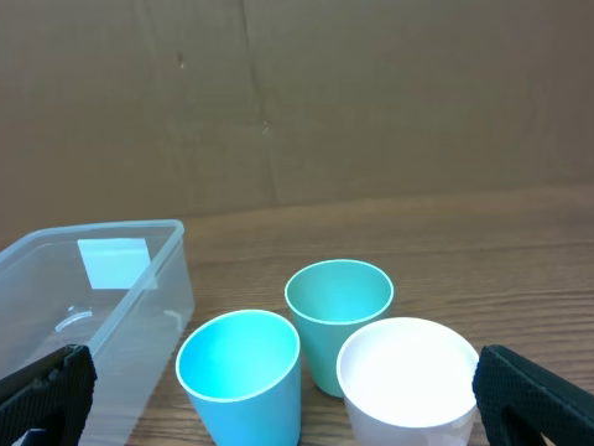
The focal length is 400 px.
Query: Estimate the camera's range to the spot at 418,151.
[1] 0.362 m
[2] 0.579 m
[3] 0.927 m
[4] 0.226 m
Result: 2
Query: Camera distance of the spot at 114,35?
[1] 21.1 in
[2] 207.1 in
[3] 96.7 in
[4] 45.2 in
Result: 1
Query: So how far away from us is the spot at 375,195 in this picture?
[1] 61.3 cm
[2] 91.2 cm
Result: 1
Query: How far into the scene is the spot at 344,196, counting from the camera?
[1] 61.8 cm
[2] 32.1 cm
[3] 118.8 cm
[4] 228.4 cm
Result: 1
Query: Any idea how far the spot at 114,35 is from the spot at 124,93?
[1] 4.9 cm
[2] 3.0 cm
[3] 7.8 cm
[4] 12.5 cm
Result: 3
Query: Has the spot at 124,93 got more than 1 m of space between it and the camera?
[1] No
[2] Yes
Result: 1
